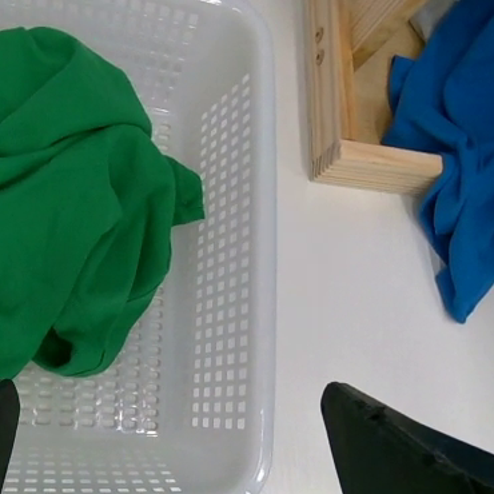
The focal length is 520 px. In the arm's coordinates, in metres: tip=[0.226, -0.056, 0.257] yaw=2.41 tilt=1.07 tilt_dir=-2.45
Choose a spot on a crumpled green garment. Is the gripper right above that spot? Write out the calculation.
Crumpled green garment: at (32, 211)
Spot straight below the gripper: (88, 408)
Error right in the image: about -0.047 m
Error up in the image: about 0.115 m
Image right, in the arm's axes = (cos(yaw), sin(yaw)) = (cos(2.41), sin(2.41)) = (-0.744, 0.668)
Image up, in the arm's axes = (-sin(yaw), cos(yaw)) = (-0.668, -0.744)
Move = error right * image right + error up * image up = -0.047 * (-0.744, 0.668) + 0.115 * (-0.668, -0.744) = (-0.042, -0.117) m
Target = tip + move = (0.226, -0.056) + (-0.042, -0.117) = (0.184, -0.173) m
Length of the move = sqrt((-0.042)^2 + (-0.117)^2) = 0.124 m
Lined up (within 0.02 m)? 0.124 >= 0.02, so no
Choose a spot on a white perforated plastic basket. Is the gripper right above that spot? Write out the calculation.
White perforated plastic basket: at (232, 198)
Spot straight below the gripper: (88, 408)
Error right in the image: about 0.086 m
Error up in the image: about 0.145 m
Image right, in the arm's axes = (cos(yaw), sin(yaw)) = (cos(2.41), sin(2.41)) = (-0.744, 0.668)
Image up, in the arm's axes = (-sin(yaw), cos(yaw)) = (-0.668, -0.744)
Move = error right * image right + error up * image up = 0.086 * (-0.744, 0.668) + 0.145 * (-0.668, -0.744) = (-0.161, -0.050) m
Target = tip + move = (0.226, -0.056) + (-0.161, -0.050) = (0.065, -0.106) m
Length of the move = sqrt((-0.161)^2 + (-0.050)^2) = 0.169 m
Lined up (within 0.02 m)? 0.169 >= 0.02, so no
